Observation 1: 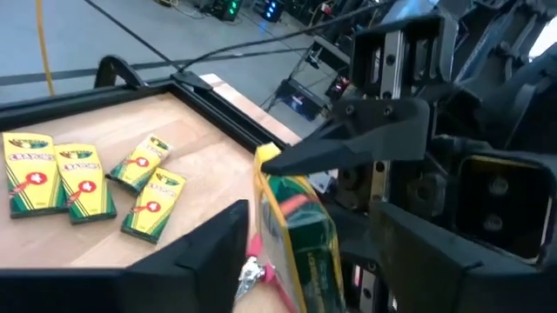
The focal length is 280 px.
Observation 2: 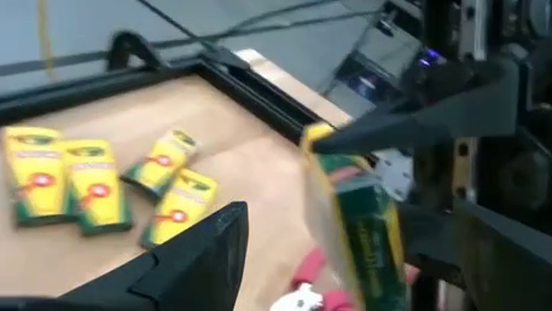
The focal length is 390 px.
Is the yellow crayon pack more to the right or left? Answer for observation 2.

left

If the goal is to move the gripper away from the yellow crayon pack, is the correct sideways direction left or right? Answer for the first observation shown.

right

